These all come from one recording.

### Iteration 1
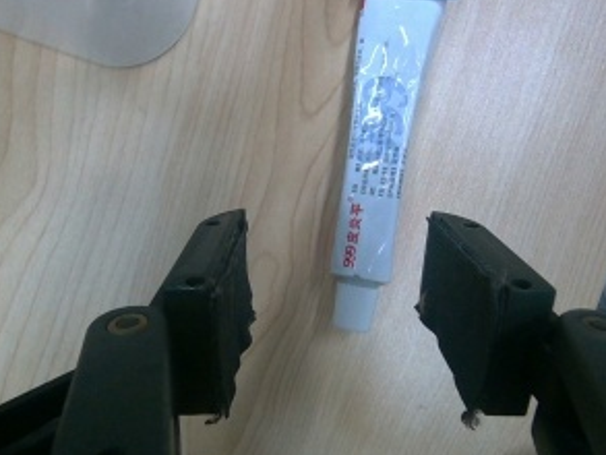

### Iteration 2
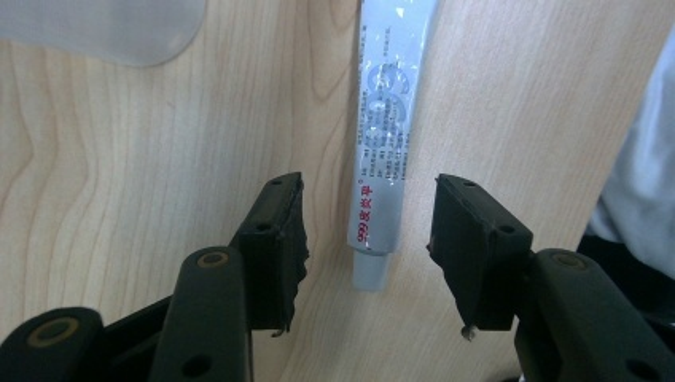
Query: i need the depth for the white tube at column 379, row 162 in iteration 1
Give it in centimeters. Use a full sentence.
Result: Measured from the camera, the white tube at column 379, row 162 in iteration 1 is 15.3 centimetres away.
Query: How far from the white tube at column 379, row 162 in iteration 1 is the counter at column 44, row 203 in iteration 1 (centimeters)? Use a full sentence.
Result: Measured in 3D, the distance from the counter at column 44, row 203 in iteration 1 to the white tube at column 379, row 162 in iteration 1 is 12.8 centimetres.
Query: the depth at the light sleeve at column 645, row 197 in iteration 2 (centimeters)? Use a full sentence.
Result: The camera sees the light sleeve at column 645, row 197 in iteration 2 at a depth of 18.2 centimetres.
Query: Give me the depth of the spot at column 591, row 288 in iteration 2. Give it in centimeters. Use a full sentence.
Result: From the lens, the spot at column 591, row 288 in iteration 2 is about 6.1 centimetres away.
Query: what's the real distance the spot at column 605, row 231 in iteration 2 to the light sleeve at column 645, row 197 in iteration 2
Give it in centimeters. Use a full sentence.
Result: The spot at column 605, row 231 in iteration 2 and the light sleeve at column 645, row 197 in iteration 2 are 4.5 centimetres apart.
